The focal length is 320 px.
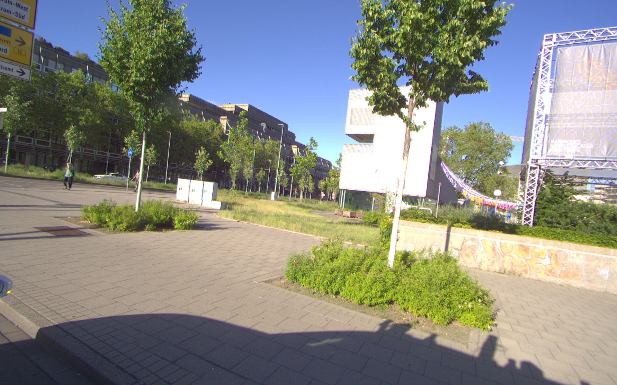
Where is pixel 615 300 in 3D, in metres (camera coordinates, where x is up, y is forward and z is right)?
(-1.87, 6.16, 5.93)

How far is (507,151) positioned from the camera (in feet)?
219

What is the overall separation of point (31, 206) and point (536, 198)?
60.1 ft

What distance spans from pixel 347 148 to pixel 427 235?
2796cm

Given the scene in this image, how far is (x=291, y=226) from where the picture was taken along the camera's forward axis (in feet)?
36.9

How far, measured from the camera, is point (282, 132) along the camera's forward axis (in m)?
35.9

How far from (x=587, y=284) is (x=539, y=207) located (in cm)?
856

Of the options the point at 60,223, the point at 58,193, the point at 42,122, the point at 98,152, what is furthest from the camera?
the point at 98,152

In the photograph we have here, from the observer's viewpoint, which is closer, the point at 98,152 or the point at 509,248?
the point at 509,248

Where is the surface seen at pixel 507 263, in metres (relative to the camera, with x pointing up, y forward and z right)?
(-1.45, 7.66, 4.77)

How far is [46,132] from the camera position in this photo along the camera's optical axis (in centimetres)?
5534

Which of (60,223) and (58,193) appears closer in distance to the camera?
(60,223)

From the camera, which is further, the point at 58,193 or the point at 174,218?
the point at 58,193

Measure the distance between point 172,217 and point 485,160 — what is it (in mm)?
69142

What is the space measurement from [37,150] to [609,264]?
2840 inches

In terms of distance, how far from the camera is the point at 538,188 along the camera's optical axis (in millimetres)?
14308

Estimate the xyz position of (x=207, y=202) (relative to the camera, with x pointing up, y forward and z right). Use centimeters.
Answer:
(-9, 1894, -610)

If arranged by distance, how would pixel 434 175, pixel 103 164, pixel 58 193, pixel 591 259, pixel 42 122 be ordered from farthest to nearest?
pixel 103 164
pixel 42 122
pixel 434 175
pixel 58 193
pixel 591 259

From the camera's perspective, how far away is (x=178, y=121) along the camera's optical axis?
9140 mm

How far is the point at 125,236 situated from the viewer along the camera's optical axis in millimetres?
7004

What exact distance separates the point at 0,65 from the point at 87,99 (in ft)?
172

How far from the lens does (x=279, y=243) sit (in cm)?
813

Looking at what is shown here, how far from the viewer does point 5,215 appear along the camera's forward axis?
26.5 feet
